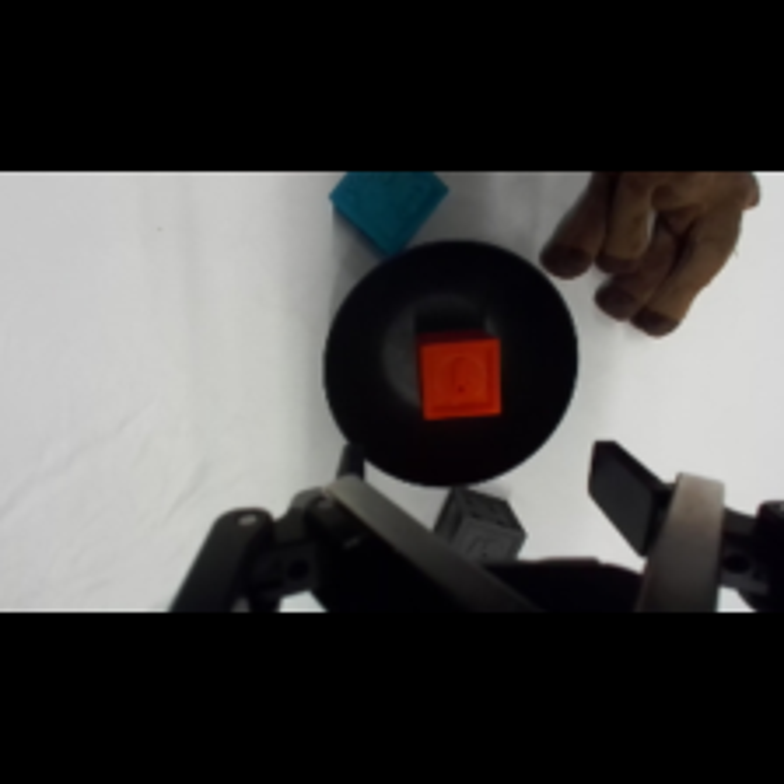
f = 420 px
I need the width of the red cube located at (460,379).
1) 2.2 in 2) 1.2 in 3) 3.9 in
1
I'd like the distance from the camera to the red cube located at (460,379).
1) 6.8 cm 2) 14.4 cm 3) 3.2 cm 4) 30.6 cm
4
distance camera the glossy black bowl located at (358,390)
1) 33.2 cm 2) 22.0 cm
1
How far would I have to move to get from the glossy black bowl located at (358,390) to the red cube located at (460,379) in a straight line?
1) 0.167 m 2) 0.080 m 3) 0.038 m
2
